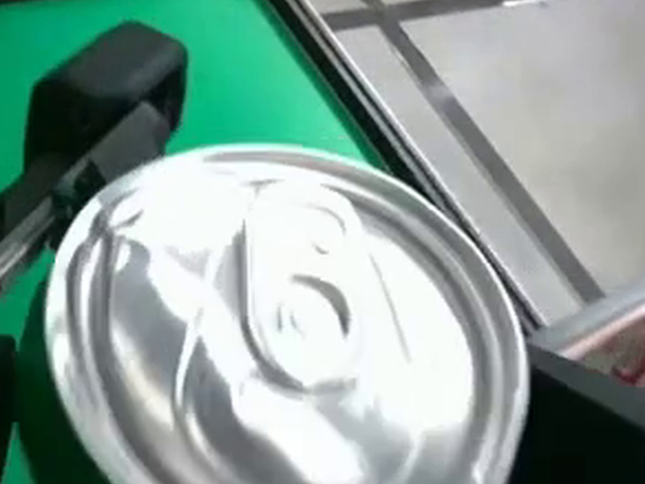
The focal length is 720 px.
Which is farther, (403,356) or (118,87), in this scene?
(118,87)

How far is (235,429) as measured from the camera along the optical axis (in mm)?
65

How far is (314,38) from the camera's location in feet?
2.165

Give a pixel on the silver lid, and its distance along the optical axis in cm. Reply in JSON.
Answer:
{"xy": [288, 387], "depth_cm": 6.8}

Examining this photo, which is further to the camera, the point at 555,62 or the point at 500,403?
the point at 555,62

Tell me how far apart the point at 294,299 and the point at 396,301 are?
1.2 cm

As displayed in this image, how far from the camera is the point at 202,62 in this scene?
60.4 centimetres

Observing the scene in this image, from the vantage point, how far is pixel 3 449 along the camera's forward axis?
9.3cm

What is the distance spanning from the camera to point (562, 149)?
7.052ft

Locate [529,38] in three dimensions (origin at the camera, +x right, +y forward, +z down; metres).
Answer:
(0.628, 2.380, -0.633)

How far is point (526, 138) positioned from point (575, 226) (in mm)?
292

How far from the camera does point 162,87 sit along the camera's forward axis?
0.192 m

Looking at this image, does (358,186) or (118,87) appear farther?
(118,87)

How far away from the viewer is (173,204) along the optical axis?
8.0cm

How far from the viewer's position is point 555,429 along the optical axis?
0.306ft

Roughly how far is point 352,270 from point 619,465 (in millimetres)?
36

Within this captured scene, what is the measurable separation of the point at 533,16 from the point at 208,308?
8.480 feet

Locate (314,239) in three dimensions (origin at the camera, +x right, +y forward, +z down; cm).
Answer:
(-0.1, 7.8, 0.0)
